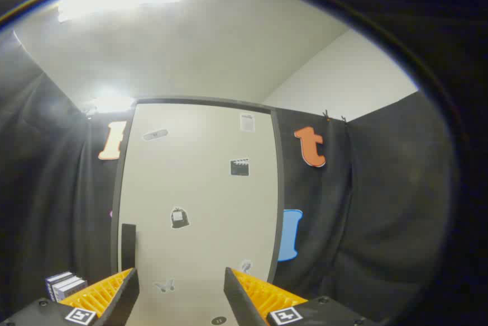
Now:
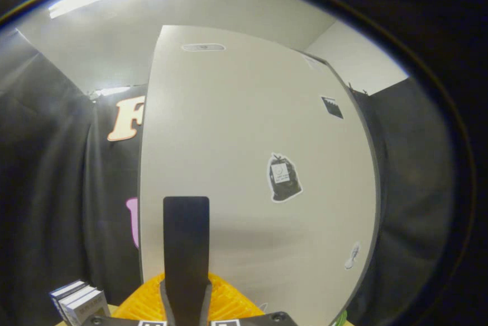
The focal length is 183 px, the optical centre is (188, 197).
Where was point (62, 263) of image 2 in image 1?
[54, 257]
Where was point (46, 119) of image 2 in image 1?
[48, 134]
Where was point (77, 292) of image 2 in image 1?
[66, 280]
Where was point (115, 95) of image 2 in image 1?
[108, 114]
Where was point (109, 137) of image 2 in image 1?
[99, 155]
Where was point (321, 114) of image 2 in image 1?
[225, 175]
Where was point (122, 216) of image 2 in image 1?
[105, 223]
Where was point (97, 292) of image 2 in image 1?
[82, 281]
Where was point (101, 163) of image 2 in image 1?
[91, 176]
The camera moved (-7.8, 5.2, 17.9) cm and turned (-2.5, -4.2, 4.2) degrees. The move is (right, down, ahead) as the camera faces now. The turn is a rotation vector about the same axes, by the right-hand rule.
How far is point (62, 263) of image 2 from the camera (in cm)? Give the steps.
In image 1: (54, 257)
Lens distortion: too large to triangulate
Depth by eye ≈ 61.0 cm
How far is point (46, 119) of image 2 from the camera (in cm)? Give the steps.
In image 1: (48, 134)
Lens distortion: too large to triangulate
Depth by eye ≈ 52.4 cm
